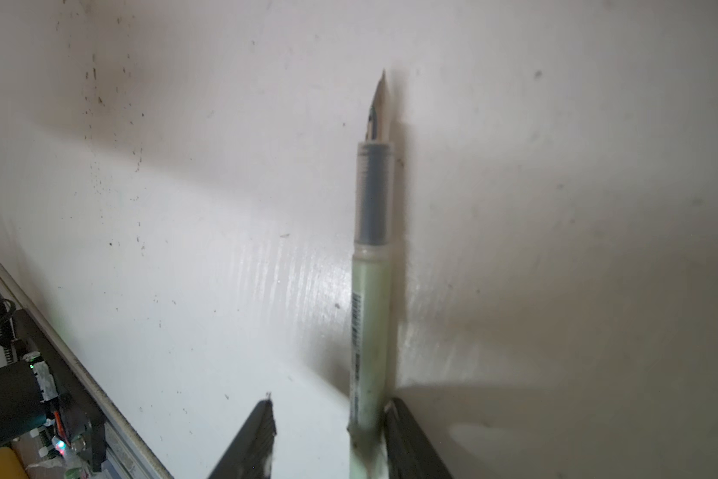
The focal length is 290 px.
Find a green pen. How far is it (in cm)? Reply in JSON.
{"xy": [376, 157], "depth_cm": 8.0}
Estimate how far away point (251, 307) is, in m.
0.124
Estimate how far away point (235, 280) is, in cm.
12.7
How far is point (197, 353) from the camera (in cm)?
15.5
